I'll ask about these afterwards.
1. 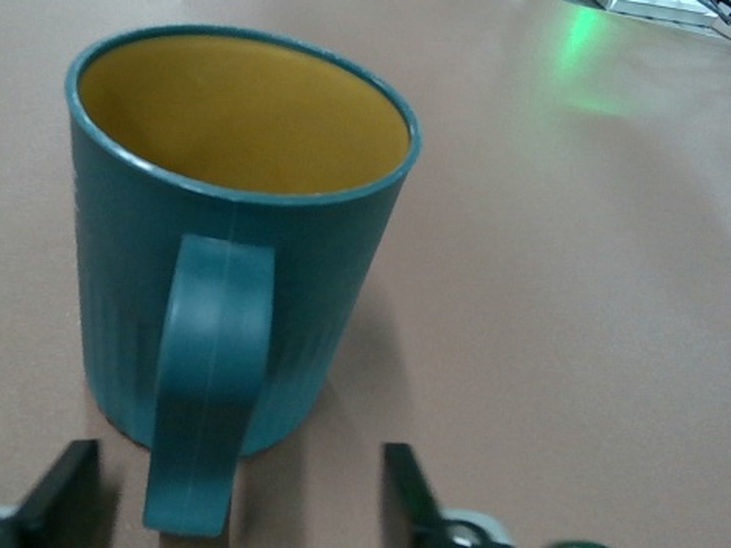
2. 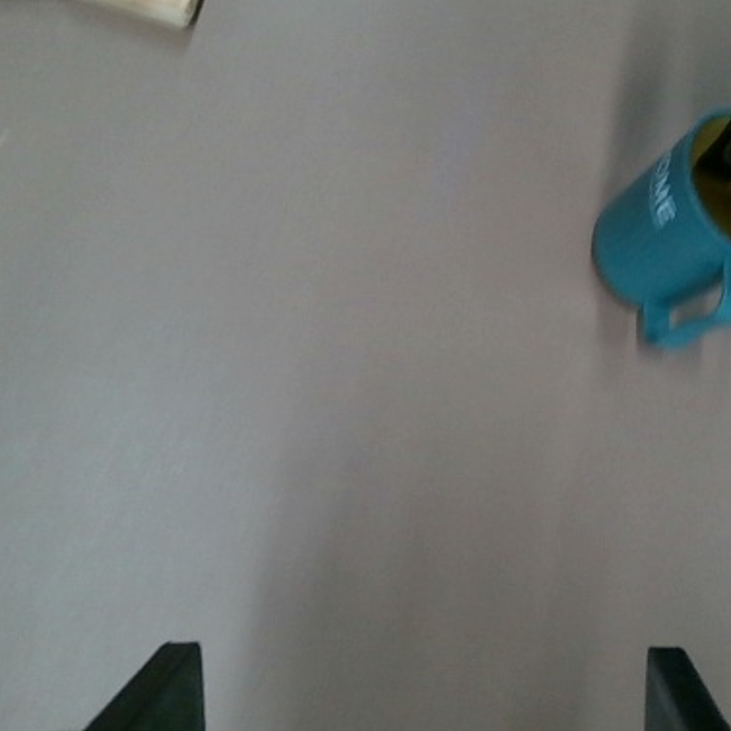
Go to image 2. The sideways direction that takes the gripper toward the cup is right.
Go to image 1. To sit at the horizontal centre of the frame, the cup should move right.
